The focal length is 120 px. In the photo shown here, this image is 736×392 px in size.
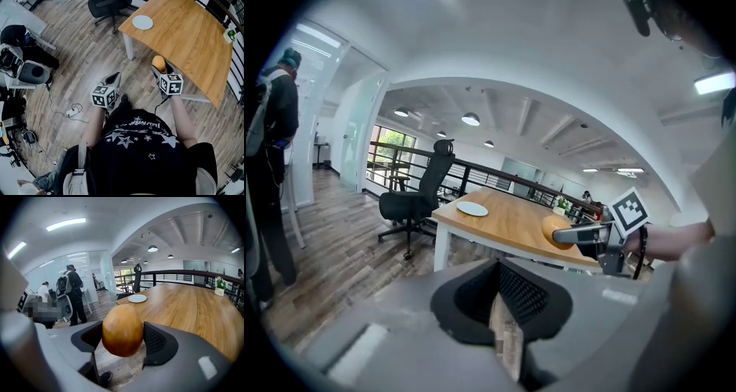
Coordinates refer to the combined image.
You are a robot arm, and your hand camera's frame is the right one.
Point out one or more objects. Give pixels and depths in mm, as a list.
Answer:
- plate [471,207]: 581 mm

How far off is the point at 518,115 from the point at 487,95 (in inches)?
63.00

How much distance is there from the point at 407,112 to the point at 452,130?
9.764 feet

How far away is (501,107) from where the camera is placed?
156.51 inches

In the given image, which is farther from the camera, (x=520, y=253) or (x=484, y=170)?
(x=484, y=170)

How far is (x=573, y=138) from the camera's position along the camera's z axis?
404.5cm

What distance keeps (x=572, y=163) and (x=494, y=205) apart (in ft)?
22.80

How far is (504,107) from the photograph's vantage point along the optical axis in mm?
3945

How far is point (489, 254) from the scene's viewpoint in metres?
1.35

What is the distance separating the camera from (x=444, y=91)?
3.23 meters

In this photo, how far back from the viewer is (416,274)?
0.79 meters

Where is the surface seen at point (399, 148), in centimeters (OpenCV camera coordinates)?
(-148.0, -77.1, 155.7)

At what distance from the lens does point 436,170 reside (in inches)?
44.42

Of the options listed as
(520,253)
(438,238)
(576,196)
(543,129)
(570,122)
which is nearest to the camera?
(520,253)

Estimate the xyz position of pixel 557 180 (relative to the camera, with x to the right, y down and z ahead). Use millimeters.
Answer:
(3743, -886, 6063)

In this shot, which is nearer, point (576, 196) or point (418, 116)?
point (418, 116)

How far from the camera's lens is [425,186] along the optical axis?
3.911 ft

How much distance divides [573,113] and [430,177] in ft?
6.80
